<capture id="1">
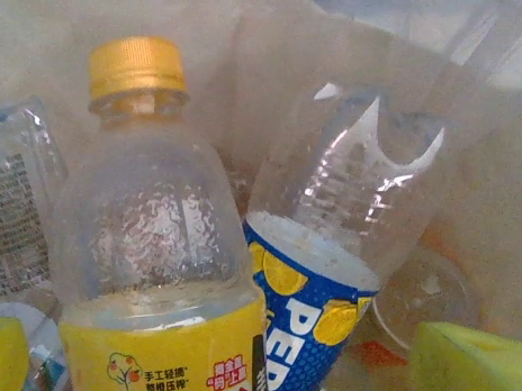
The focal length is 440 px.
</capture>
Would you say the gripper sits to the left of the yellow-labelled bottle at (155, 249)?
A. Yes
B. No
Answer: B
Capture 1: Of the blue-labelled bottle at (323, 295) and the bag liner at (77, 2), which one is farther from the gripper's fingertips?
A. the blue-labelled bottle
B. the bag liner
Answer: B
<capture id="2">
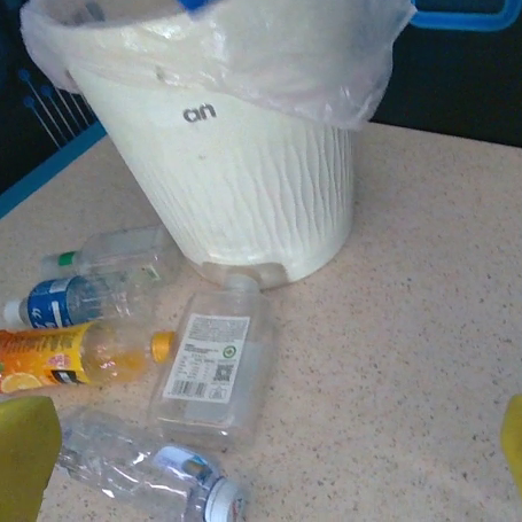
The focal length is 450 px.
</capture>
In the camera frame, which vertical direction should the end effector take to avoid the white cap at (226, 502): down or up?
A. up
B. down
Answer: A
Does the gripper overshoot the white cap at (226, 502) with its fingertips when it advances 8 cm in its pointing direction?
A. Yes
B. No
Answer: B
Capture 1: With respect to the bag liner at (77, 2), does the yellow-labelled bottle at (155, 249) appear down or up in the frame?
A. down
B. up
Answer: A
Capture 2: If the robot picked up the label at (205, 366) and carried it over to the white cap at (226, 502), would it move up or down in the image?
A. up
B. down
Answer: B
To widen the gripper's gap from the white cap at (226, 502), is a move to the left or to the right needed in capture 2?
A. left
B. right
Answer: B
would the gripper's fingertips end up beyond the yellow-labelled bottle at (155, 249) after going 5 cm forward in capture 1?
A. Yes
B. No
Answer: A
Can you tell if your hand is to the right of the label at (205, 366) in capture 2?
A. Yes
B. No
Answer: A
